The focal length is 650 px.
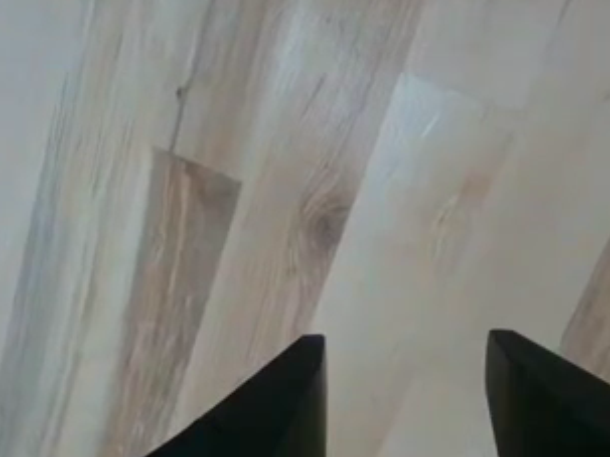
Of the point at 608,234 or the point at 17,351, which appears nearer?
the point at 608,234

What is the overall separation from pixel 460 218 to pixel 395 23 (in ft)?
0.23

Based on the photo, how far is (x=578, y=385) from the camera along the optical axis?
0.265 feet

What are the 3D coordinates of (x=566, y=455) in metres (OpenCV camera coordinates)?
(0.030, 0.026, 0.072)

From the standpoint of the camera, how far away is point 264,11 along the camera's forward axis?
241 millimetres

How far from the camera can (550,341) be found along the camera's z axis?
227 mm

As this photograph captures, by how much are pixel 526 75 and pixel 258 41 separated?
9.7 centimetres

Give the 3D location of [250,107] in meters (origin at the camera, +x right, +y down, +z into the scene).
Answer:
(-0.020, -0.045, 0.248)

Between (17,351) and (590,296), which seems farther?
(17,351)

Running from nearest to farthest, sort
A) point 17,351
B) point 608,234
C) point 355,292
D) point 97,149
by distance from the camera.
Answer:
1. point 608,234
2. point 355,292
3. point 97,149
4. point 17,351

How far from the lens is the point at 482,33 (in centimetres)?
21.8

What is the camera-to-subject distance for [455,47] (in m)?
0.22

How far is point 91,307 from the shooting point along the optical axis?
0.938 feet

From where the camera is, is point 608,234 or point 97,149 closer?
point 608,234

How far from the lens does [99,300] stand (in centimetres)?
28.4

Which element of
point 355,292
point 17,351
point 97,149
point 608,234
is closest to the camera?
point 608,234

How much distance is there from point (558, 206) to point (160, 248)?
15.6cm

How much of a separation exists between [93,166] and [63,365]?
0.09m

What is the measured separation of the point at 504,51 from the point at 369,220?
7.5 cm

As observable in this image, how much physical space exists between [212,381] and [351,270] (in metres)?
0.08

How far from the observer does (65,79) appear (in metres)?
0.27

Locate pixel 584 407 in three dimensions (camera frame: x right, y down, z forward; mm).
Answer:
(33, 21, 73)

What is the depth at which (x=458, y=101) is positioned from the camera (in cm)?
22.4
